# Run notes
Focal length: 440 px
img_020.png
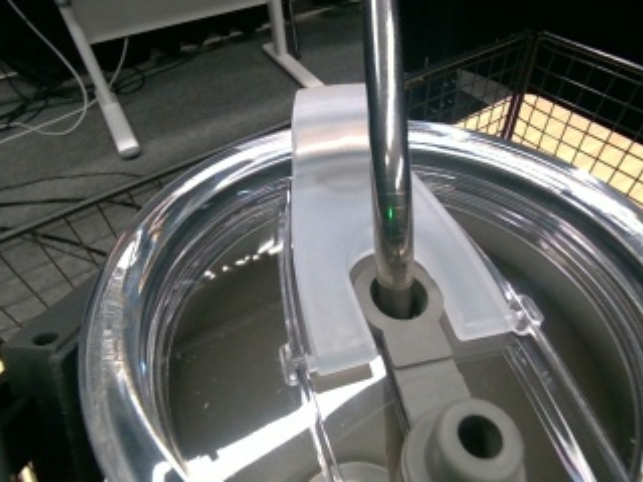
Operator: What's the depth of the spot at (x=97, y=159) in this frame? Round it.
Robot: 1.6 meters
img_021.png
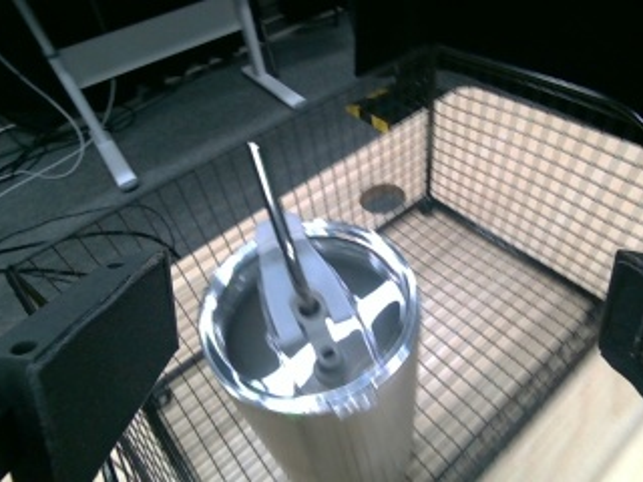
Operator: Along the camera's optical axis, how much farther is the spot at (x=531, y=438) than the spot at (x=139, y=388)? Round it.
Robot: 0.2 meters
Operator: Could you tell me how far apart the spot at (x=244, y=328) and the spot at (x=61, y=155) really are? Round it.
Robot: 2.0 meters
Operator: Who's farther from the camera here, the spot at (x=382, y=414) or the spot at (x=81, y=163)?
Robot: the spot at (x=81, y=163)
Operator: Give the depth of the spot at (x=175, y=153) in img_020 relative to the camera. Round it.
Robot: 1.6 meters
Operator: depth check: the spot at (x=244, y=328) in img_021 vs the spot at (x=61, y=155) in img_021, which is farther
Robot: the spot at (x=61, y=155) in img_021
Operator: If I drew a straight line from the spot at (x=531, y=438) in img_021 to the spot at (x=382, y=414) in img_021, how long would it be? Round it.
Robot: 0.2 meters
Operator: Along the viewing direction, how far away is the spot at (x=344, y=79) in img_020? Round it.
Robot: 1.9 meters
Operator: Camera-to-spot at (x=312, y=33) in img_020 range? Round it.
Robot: 2.2 meters
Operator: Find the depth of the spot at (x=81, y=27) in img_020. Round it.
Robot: 1.6 meters
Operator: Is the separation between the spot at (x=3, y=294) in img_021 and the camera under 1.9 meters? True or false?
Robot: true
